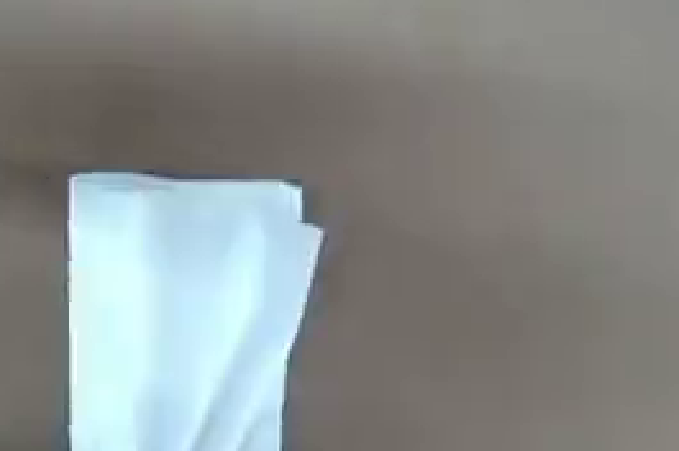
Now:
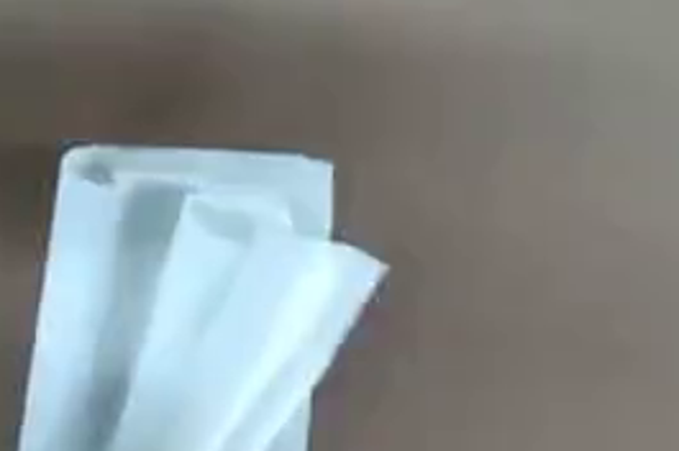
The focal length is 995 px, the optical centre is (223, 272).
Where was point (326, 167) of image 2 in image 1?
[297, 189]
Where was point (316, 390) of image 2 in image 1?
[289, 359]
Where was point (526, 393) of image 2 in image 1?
[452, 354]
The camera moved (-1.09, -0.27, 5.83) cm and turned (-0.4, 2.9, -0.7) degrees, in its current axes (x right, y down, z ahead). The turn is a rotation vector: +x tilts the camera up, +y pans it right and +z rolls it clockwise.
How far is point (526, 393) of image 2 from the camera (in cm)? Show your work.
Same point in image 1: (452, 354)
Lens distortion: small
Corrected for the turn = (452, 354) rotated by (0.4, -2.9, 0.7) degrees = (398, 349)
Shift in x = 398 − 526 = -128 px
Pixels from centre = 398 − 223 = 175 px
Depth = (focal length × move right − pixels from centre × move ahead) / shift = (995 × (-1.09) − 175 × 5.83) / (-128) = (-1084.55 − 1020.25) / (-128) = -2104.8 / (-128) = 16.4 cm
